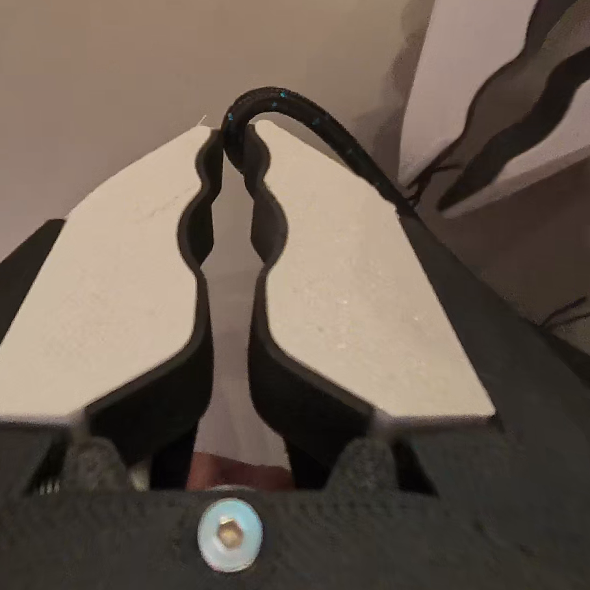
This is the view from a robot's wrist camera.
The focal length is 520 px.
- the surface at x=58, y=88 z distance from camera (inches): 7.7
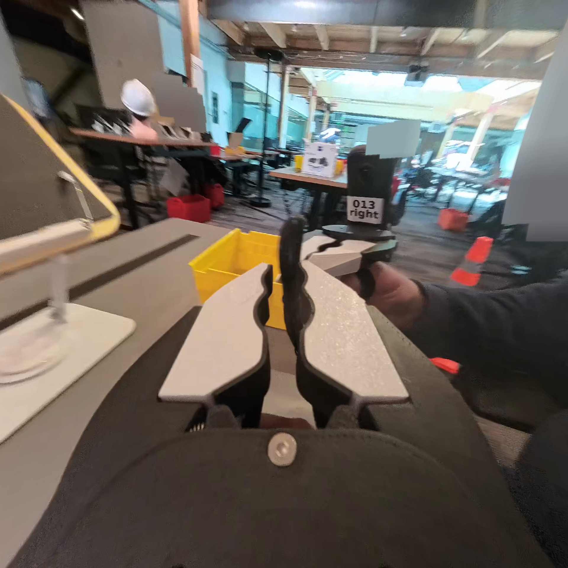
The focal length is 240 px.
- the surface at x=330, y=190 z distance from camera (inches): 68.4
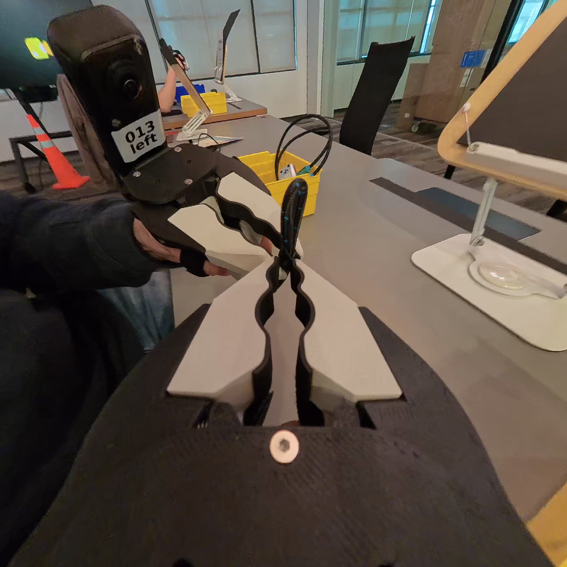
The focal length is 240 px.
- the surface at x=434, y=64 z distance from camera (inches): 115.7
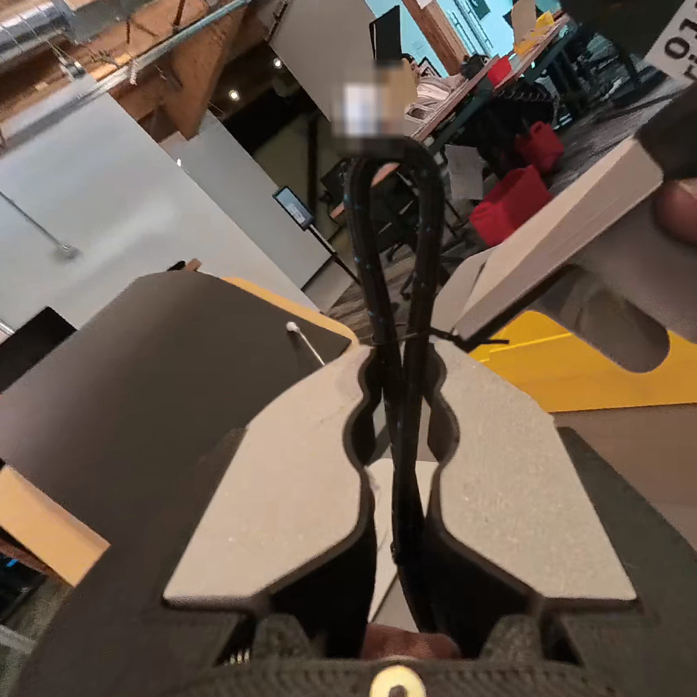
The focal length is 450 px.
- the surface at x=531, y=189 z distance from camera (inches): 109.4
